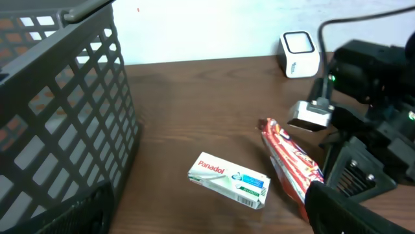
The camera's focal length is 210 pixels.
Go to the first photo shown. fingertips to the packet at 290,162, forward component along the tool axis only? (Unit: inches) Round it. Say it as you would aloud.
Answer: Six inches.
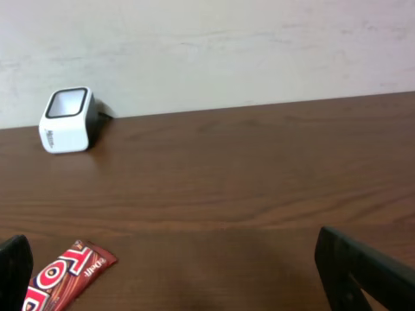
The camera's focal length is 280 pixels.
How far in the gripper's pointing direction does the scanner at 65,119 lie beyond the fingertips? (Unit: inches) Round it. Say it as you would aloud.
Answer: Fifteen inches.
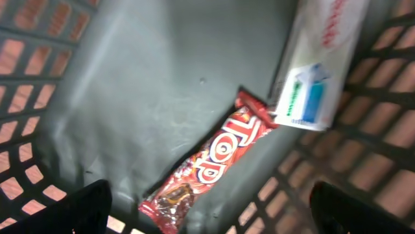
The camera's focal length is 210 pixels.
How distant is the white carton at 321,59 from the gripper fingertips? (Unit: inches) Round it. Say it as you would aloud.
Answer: Six inches.
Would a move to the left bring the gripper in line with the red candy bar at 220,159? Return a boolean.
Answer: False
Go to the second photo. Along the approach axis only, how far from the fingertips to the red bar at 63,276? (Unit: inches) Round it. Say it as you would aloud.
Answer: Five inches.
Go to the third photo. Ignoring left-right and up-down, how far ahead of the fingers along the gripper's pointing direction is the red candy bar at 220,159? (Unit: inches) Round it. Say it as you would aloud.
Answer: Four inches.
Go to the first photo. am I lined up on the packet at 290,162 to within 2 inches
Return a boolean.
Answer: False
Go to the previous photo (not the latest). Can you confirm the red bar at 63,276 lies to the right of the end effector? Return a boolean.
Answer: False
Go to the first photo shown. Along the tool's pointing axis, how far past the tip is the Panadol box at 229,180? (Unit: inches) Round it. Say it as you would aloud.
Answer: Seven inches.
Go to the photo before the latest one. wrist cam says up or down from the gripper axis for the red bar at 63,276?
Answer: Down.
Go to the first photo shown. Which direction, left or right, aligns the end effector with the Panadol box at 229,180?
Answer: Right.
